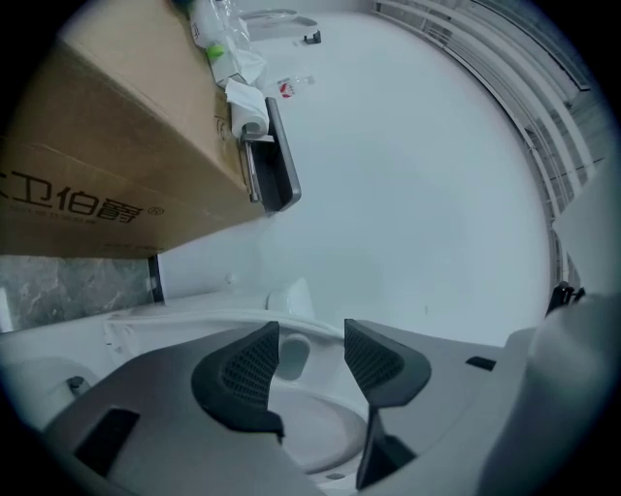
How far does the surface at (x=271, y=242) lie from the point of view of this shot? 15.5 inches
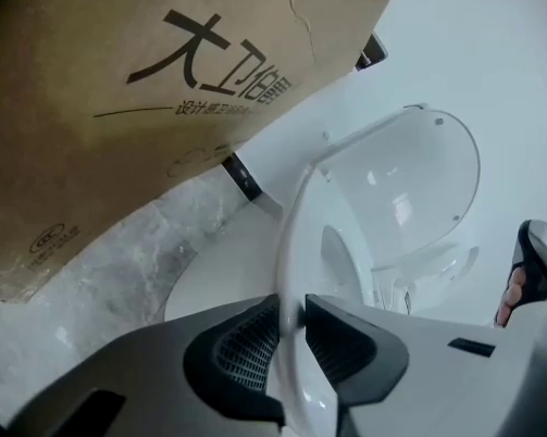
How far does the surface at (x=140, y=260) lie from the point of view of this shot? 14.1 inches
